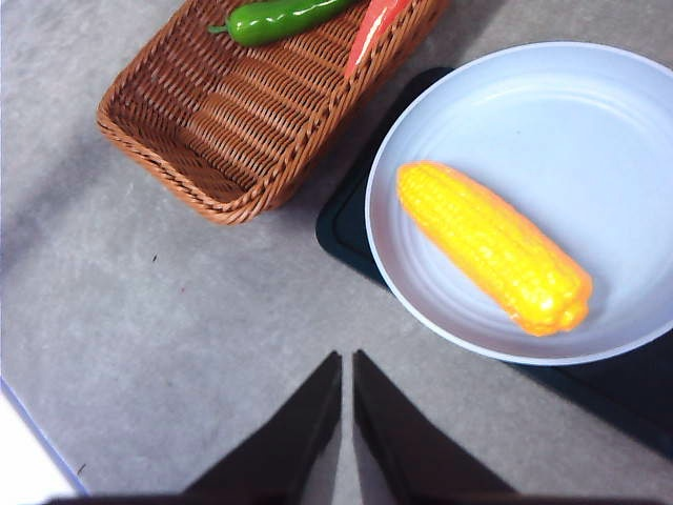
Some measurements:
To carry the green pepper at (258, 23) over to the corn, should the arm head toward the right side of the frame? yes
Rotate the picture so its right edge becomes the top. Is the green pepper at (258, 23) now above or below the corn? below
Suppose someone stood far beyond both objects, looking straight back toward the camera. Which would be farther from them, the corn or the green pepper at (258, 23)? the corn
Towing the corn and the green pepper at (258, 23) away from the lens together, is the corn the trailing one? yes
